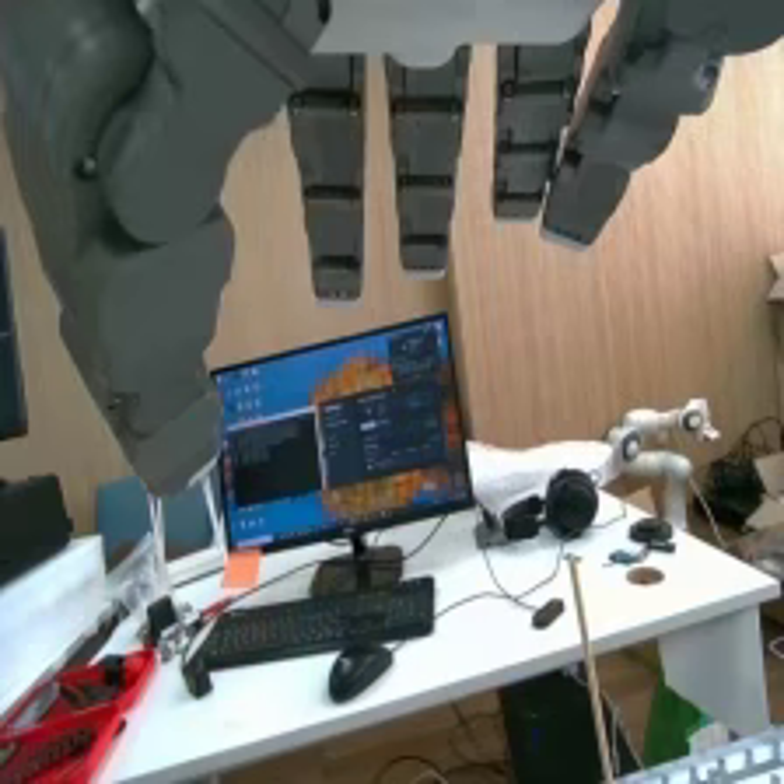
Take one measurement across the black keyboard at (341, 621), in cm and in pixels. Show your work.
Real span ≈ 41.8 cm
Endpoints: (205, 645), (433, 605)
Span in pixels = √((433 - 205)² + (645 - 605)²) = 231 px
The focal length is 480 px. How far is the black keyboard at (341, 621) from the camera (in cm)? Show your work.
Depth = focal length · real span / span in pixels = 480 · 41.8 / 231 = 86.9 cm
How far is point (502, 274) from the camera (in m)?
2.554
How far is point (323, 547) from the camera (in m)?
1.220
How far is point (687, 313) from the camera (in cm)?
274.5
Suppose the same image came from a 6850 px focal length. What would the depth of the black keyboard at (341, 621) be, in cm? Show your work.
Depth = focal length · real span / span in pixels = 6850 · 41.8 / 231 = 1239.5 cm
